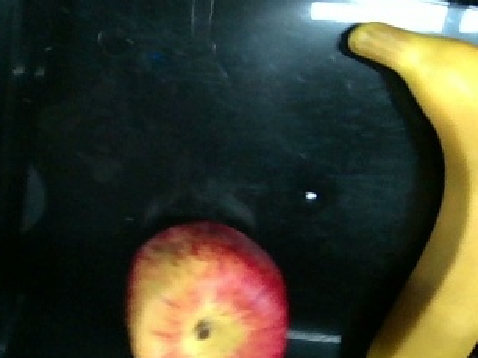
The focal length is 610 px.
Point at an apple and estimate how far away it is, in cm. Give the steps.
Pixel: (206, 308)
Endpoints: (125, 310), (288, 310)
Size in pixels = 288 − 125 = 163 px
Actual size ≈ 6.6 cm
Distance = focal length × actual size / size in pixels = 610 × 6.6 / 163 = 24.7 cm
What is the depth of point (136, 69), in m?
0.286
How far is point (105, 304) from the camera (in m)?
0.311
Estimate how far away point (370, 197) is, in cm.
30.1
